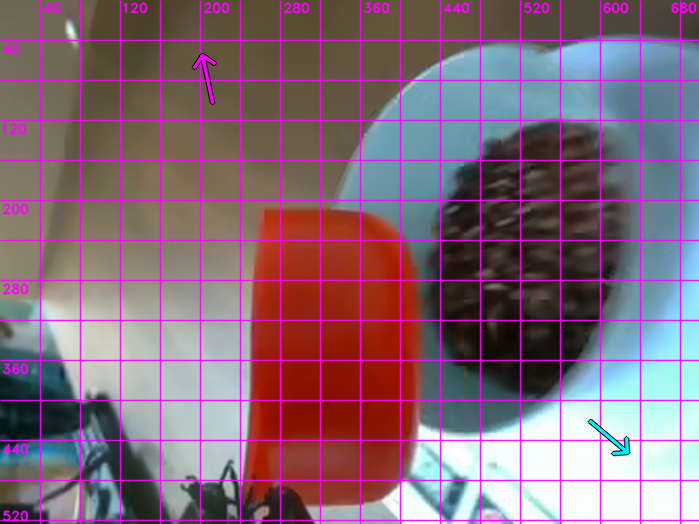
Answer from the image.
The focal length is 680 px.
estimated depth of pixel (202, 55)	58.0 cm
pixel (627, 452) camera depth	23.0 cm
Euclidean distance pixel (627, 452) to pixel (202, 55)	47.8 cm
